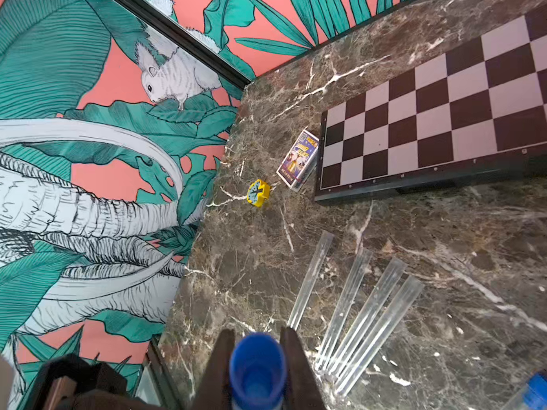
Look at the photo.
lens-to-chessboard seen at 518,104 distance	228 millimeters
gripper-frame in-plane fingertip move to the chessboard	227 millimeters right, 44 millimeters up
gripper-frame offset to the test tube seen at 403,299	151 millimeters right, 131 millimeters down, 131 millimeters forward
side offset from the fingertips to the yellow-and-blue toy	7 millimeters right
